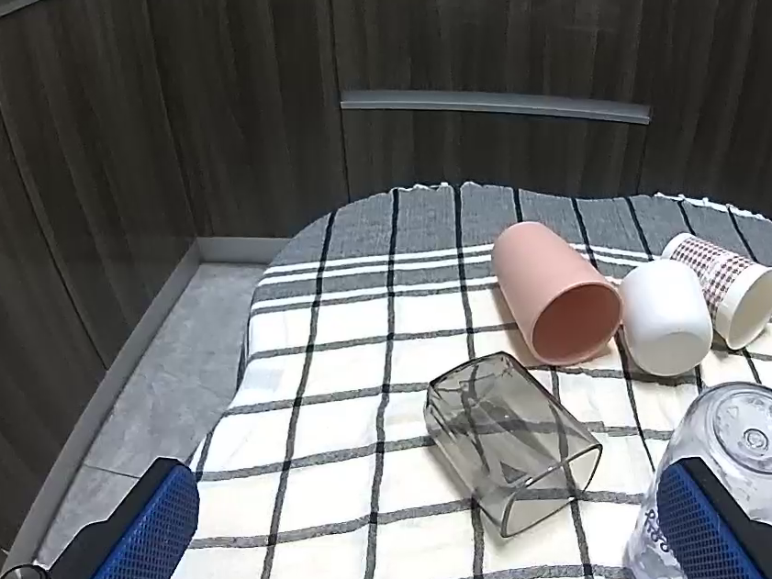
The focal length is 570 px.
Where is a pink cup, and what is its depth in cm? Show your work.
Location: (584, 324)
Opposite edges: (496, 242), (602, 349)
Span in the image = √((602 − 496)² + (349 − 242)²) = 151 px
Real span ≈ 11.7 cm
Depth = focal length × real span ÷ span in the image = 570 × 11.7 ÷ 151 = 44.2 cm
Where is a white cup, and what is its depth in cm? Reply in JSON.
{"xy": [665, 316], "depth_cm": 36.5}
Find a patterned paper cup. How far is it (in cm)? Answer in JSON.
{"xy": [743, 291], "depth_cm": 37.4}
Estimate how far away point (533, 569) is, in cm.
28.5
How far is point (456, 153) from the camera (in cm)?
107.9
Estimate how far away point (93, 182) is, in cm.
85.3
